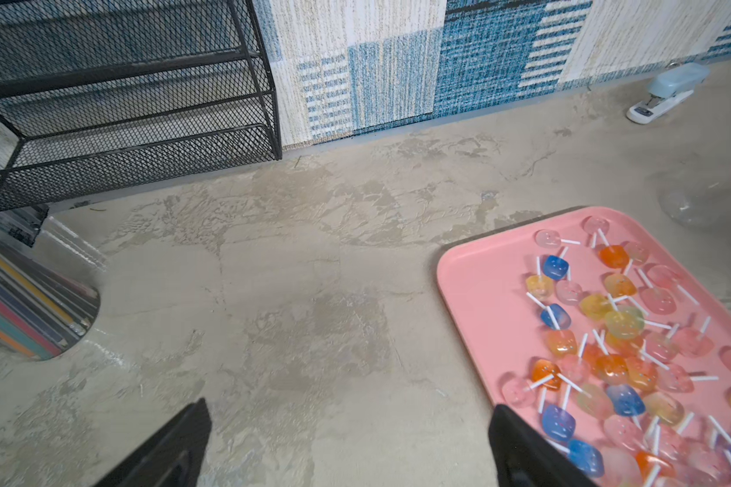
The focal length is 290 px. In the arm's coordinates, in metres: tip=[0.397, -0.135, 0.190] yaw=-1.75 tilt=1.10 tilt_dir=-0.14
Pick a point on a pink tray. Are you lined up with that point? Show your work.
Pink tray: pixel (486, 268)
Going straight down, the gripper lands at: (366, 456)
Offset right in the image ≈ 0.131 m
Offset up in the image ≈ 0.152 m
Image right, in the arm's axes = (cos(yaw), sin(yaw)) = (cos(-1.75), sin(-1.75)) = (-0.178, -0.984)
Image up, in the arm's axes = (-sin(yaw), cos(yaw)) = (0.984, -0.178)
Move = offset right × image right + offset up × image up = 0.131 × (-0.178, -0.984) + 0.152 × (0.984, -0.178) = (0.126, -0.156) m
Goal = tip + move = (0.397, -0.135) + (0.126, -0.156) = (0.523, -0.291) m
Distance to move = √(0.126² + (-0.156)²) = 0.201 m
Lined up (within 0.02 m)? 0.201 ≥ 0.02, so no
